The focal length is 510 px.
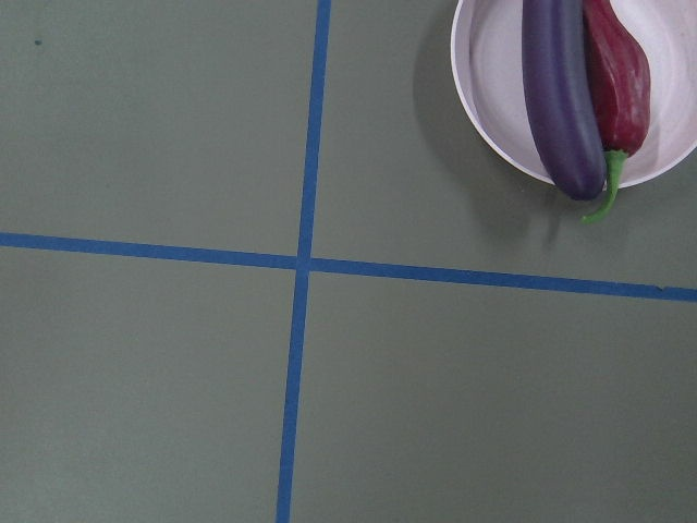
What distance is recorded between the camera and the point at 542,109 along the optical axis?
1.092ft

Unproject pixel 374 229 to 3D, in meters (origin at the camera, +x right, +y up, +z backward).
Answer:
(0.019, 0.026, -0.380)

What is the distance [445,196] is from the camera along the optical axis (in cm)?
38.0

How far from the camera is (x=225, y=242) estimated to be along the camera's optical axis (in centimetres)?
38.0

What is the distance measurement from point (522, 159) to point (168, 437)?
328mm

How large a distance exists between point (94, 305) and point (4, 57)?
0.203 m

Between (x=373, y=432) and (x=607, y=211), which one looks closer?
(x=607, y=211)

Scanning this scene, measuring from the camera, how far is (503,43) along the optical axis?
379 millimetres

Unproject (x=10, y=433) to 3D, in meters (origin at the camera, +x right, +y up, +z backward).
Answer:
(-0.253, -0.127, -0.376)

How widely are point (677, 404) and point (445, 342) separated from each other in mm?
180

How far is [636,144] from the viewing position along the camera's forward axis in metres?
0.339

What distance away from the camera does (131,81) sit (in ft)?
1.257

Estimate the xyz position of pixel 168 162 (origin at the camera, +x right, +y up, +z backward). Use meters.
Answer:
(-0.136, 0.076, -0.381)

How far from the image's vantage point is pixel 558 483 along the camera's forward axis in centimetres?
37.5

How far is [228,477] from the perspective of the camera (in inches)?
14.77

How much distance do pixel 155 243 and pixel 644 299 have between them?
369mm

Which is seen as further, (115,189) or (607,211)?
(115,189)

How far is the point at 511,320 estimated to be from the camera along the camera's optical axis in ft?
1.240

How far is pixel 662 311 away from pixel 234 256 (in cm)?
32.4

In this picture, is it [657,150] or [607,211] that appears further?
[657,150]

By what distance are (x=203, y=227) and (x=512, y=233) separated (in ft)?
0.762
